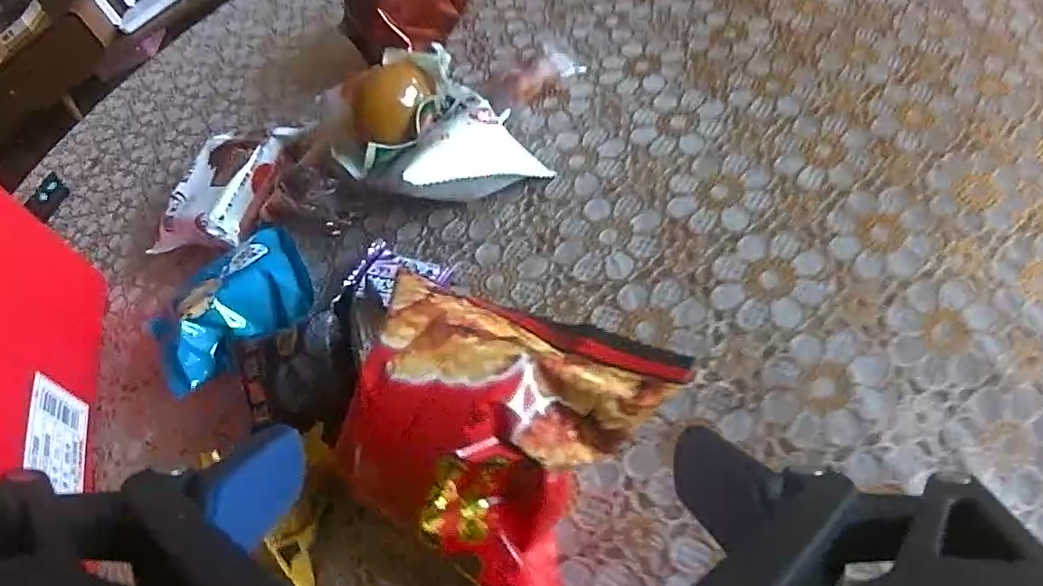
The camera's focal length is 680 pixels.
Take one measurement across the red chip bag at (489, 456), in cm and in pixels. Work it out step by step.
Real span ~ 7.1 cm
Edge pixels: (449, 557), (545, 321)
Span in the image = sqrt((545 - 449)**2 + (557 - 321)**2) = 255 px
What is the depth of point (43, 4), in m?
1.504
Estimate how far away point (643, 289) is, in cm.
24.6
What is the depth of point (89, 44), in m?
1.541
